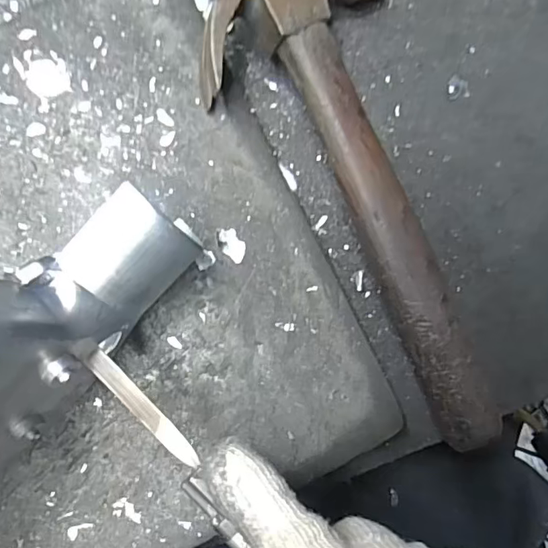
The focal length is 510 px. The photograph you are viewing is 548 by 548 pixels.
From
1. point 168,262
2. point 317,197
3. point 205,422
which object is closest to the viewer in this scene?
point 168,262

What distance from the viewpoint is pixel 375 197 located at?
11.21 inches

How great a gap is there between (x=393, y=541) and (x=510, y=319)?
175mm

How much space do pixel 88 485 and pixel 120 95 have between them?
0.211 m

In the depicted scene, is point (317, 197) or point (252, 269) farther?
point (317, 197)

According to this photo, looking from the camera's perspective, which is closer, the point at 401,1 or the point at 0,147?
the point at 0,147

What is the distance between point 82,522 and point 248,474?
131mm

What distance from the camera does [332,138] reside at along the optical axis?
28.5 centimetres

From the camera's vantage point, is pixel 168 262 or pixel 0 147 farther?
pixel 0 147

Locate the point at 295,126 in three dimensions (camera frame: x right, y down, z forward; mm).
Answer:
(12, -87, 321)

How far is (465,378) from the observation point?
28.9 cm

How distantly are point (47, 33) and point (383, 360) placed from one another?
0.865ft

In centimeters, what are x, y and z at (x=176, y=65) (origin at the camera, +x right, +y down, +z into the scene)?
(-5.3, -11.0, 28.6)

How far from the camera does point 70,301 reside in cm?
20.9

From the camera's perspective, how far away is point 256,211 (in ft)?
0.938

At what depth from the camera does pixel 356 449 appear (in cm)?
28.8

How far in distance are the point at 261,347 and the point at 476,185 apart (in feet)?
0.551

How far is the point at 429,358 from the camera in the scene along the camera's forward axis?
0.944 ft

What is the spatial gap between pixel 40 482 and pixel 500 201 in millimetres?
315

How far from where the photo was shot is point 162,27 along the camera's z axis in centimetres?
28.7

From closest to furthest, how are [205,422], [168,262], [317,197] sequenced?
1. [168,262]
2. [205,422]
3. [317,197]

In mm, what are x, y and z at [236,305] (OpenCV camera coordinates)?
(-21, 18, 281)

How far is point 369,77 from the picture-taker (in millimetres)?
327
